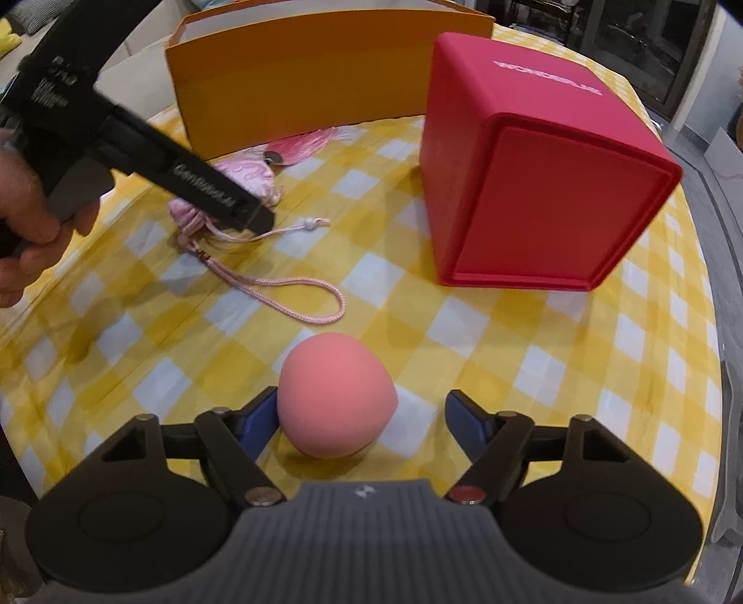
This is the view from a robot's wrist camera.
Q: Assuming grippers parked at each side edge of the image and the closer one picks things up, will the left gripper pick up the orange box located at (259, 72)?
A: Yes.
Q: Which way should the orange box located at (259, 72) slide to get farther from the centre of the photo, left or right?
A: Left.
